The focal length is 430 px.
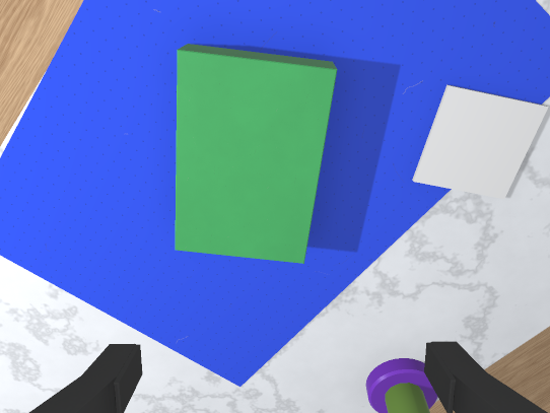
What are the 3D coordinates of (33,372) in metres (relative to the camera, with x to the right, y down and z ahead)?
(-0.317, 0.219, 0.578)

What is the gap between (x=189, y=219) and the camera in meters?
0.42

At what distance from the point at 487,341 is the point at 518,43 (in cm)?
35.3

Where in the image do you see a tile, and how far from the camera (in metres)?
(478, 141), 0.413 metres

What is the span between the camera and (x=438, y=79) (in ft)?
1.29

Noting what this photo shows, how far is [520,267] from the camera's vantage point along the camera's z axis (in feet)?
1.59

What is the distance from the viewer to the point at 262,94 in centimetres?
36.1

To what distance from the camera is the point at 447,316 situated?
0.52 meters

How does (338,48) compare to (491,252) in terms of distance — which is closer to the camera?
(338,48)

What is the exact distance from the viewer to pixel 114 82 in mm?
401

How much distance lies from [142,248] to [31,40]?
1.06 meters

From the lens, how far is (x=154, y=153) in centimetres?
43.2

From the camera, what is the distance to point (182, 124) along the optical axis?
0.37 m

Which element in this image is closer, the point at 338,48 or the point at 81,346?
the point at 338,48

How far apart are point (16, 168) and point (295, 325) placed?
35.2 centimetres

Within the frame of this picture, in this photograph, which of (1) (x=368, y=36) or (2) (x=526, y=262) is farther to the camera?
(2) (x=526, y=262)

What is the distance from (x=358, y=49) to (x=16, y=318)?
1.647 ft

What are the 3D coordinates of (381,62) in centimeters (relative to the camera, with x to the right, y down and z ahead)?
(9.6, -13.0, 38.7)

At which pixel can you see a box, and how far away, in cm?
(249, 150), 38.4 cm
